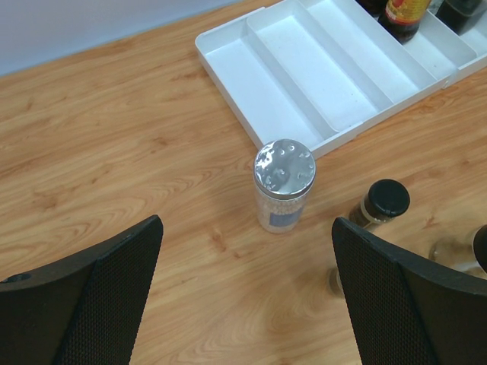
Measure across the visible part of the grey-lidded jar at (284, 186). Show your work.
Actual size ≈ 5.0 cm
Edges: (256, 186), (311, 186)
Size in pixels = 311 - 256 = 55 px
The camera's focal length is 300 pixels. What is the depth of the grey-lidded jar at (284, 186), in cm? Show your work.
Depth = focal length × actual size / size in pixels = 300 × 5.0 / 55 = 27.3 cm
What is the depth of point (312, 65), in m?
0.492
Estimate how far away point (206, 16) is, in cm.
55.3
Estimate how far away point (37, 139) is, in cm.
47.1
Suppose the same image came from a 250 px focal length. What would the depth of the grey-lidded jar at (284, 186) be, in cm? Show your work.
Depth = focal length × actual size / size in pixels = 250 × 5.0 / 55 = 22.7 cm
